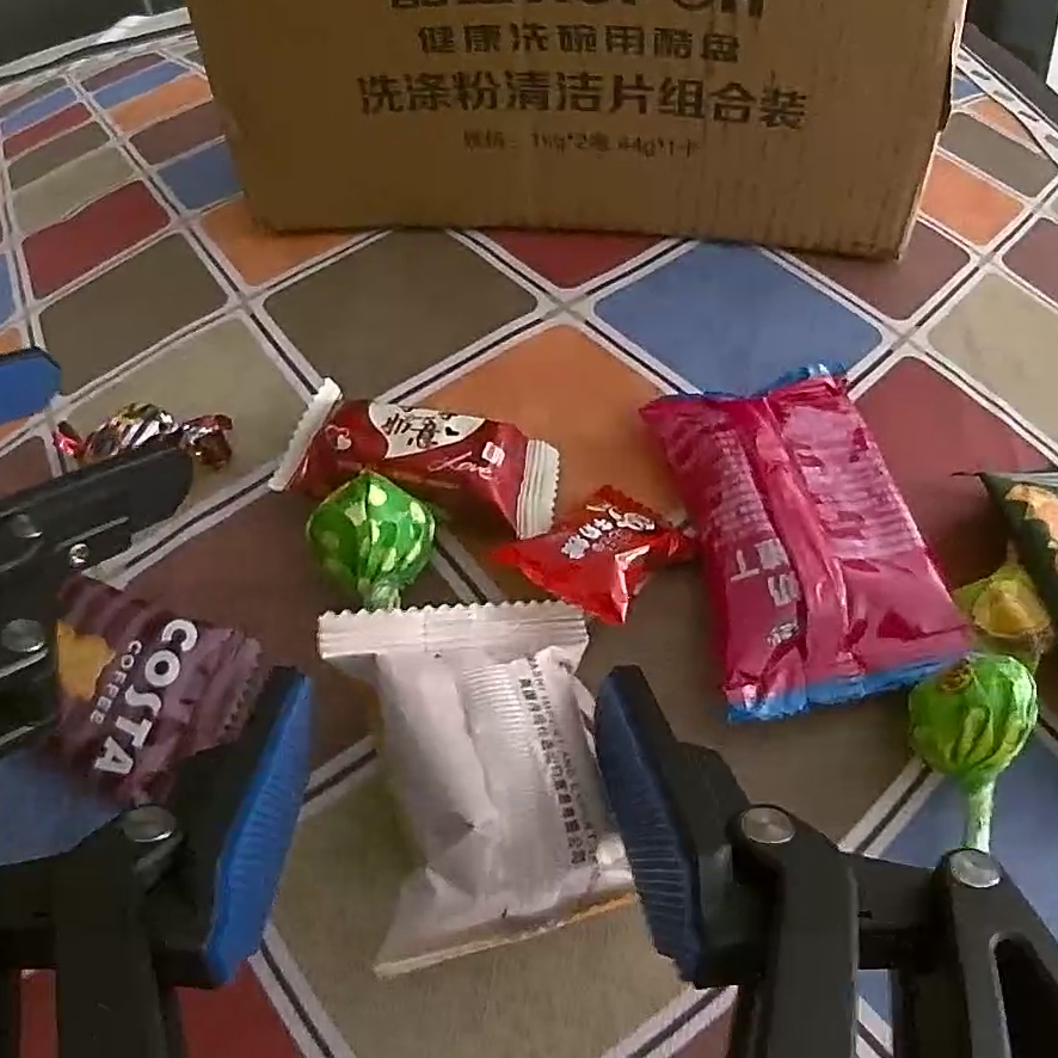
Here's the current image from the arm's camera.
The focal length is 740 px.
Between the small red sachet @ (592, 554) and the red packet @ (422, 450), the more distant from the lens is the red packet.
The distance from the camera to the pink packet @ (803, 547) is 13 cm.
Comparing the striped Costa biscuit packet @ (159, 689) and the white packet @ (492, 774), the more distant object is the striped Costa biscuit packet.
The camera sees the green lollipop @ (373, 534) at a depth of 14 cm.
